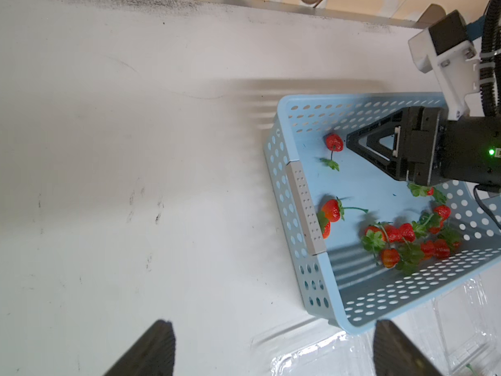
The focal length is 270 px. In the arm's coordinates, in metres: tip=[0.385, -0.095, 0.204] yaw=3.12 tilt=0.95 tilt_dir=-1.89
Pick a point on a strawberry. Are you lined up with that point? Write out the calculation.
Strawberry: at (391, 256)
Going straight down, the gripper lands at: (197, 318)
Offset right in the image ≈ 0.227 m
Offset up in the image ≈ 0.062 m
Image right, in the arm's axes = (cos(yaw), sin(yaw)) = (cos(3.12), sin(3.12)) = (-1.000, 0.022)
Image up, in the arm's axes = (-sin(yaw), cos(yaw)) = (-0.022, -1.000)
Move = offset right × image right + offset up × image up = 0.227 × (-1.000, 0.022) + 0.062 × (-0.022, -1.000) = (-0.228, -0.057) m
Target = tip + move = (0.385, -0.095) + (-0.228, -0.057) = (0.157, -0.152) m
Length of the move = √((-0.228)² + (-0.057)²) = 0.235 m
Lined up (within 0.02 m)? 0.235 ≥ 0.02, so no
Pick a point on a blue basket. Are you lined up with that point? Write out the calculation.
Blue basket: at (353, 292)
Going straight down, the gripper lands at: (197, 318)
Offset right in the image ≈ 0.170 m
Offset up in the image ≈ 0.023 m
Image right, in the arm's axes = (cos(yaw), sin(yaw)) = (cos(3.12), sin(3.12)) = (-1.000, 0.022)
Image up, in the arm's axes = (-sin(yaw), cos(yaw)) = (-0.022, -1.000)
Move = offset right × image right + offset up × image up = 0.170 × (-1.000, 0.022) + 0.023 × (-0.022, -1.000) = (-0.171, -0.019) m
Target = tip + move = (0.385, -0.095) + (-0.171, -0.019) = (0.214, -0.114) m
Length of the move = √((-0.171)² + (-0.019)²) = 0.172 m
Lined up (within 0.02 m)? 0.172 ≥ 0.02, so no
